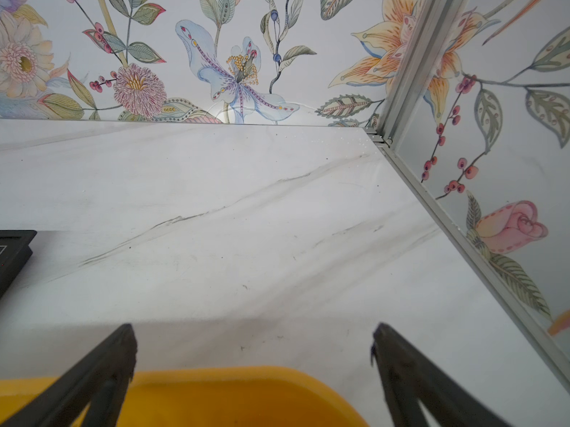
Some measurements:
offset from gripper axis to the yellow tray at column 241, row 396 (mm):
left: 4, down: 34
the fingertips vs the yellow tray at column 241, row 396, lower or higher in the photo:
higher
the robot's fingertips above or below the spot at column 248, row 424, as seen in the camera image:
above
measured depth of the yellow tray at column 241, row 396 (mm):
107
